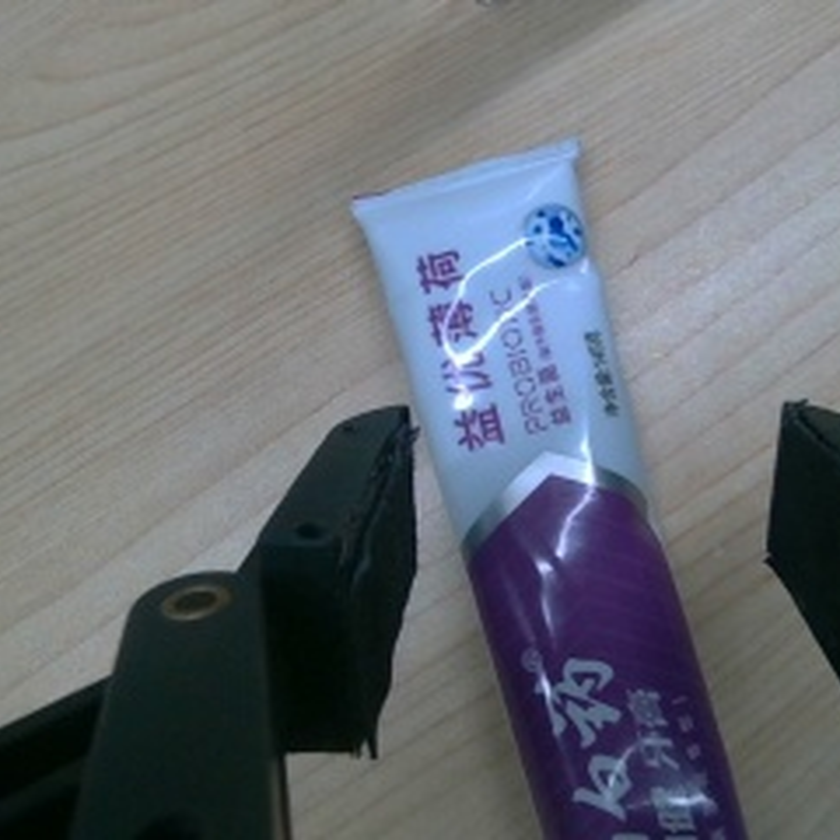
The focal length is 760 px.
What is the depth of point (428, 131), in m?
0.160
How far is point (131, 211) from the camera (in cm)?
16.3
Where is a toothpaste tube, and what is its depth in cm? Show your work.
Pixel: (474, 236)
Edges: (464, 536), (640, 493)
Size in pixels = √((640 − 464)² + (536 − 493)²) = 181 px
Real size ≈ 3.2 cm
Distance = focal length × real size ÷ size in pixels = 760 × 3.2 ÷ 181 = 13.4 cm
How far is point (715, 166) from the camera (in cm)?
15.3
